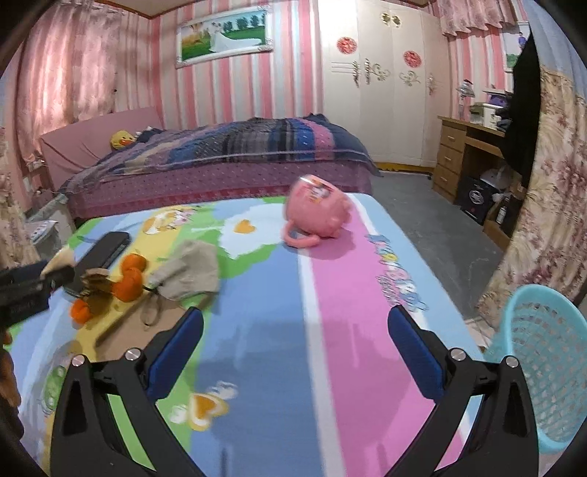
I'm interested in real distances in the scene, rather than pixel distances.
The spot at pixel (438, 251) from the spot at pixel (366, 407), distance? 1.208 metres
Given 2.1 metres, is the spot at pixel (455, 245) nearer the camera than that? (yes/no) yes
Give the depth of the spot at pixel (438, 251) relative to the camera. 1.074 metres
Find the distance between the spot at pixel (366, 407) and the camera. 0.129 metres
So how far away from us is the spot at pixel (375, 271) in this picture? 0.249 metres
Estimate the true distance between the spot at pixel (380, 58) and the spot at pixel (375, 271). 2.528 metres
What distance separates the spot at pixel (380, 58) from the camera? 1.656 metres
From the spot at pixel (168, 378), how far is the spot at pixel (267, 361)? 0.117 metres
